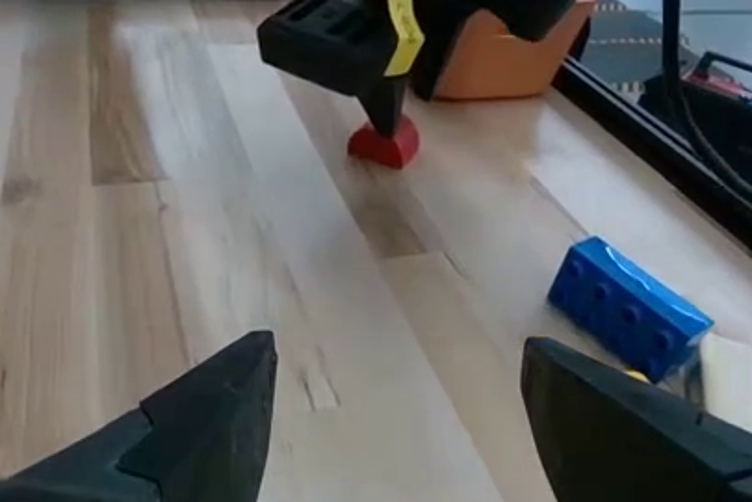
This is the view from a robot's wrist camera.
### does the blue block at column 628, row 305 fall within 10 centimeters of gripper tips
No.

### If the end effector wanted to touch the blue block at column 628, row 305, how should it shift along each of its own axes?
Right 11.0 centimeters; down 5.5 centimeters; forward 14.0 centimeters.

